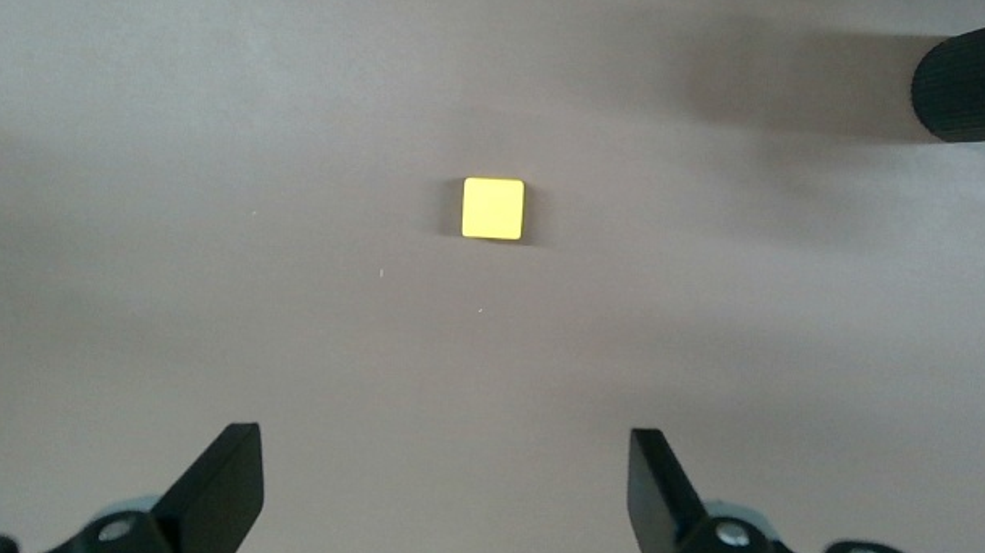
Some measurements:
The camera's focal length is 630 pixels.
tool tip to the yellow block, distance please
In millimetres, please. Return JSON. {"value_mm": 371}
